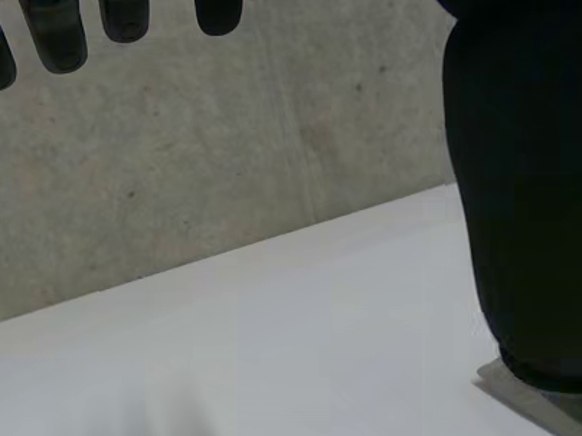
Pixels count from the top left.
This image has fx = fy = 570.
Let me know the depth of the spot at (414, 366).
Roughly 32.3 centimetres from the viewpoint.

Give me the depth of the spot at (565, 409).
I'd estimate 25.7 centimetres.

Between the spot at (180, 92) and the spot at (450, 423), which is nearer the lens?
Should be the spot at (450, 423).

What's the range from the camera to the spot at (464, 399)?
Around 28.2 centimetres.

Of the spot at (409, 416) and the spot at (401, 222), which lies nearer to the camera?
It's the spot at (409, 416).

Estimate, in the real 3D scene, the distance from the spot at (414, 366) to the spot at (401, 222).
About 33.2 centimetres apart.

